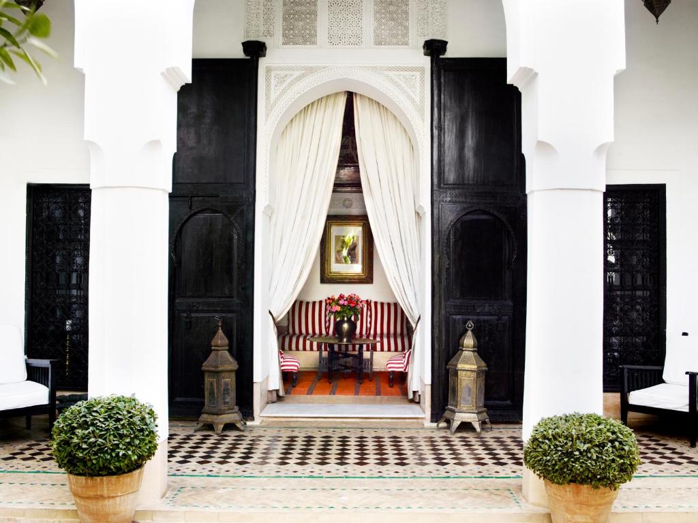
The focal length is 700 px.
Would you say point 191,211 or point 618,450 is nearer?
point 618,450

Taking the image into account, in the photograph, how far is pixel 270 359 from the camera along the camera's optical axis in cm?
755

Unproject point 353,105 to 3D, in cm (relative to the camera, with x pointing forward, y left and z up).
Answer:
(805, -5, 181)

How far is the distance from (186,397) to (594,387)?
4194 mm

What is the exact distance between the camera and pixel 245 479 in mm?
5270

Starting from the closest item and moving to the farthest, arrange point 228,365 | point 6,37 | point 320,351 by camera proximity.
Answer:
point 6,37 → point 228,365 → point 320,351

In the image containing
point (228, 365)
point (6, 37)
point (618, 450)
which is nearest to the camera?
point (6, 37)

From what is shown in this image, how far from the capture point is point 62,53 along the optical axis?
24.3 ft

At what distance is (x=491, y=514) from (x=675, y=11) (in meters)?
5.62

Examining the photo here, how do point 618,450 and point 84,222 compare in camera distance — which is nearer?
point 618,450

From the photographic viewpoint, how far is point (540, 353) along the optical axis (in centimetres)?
473

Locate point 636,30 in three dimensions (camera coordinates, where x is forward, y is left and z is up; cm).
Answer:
(727, -301, 242)

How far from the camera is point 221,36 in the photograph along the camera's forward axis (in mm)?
7234

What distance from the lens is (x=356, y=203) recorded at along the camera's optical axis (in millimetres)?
10398

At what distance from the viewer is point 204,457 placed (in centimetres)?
585

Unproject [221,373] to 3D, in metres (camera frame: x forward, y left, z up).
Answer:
(6.73, 1.23, -1.08)

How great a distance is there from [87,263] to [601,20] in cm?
548

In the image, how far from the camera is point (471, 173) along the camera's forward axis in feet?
23.4

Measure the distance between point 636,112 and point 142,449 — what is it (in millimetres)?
5869

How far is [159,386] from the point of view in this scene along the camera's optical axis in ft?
15.6

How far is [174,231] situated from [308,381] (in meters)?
2.87

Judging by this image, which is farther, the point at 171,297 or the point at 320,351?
the point at 320,351

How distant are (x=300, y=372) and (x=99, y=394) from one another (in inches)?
207
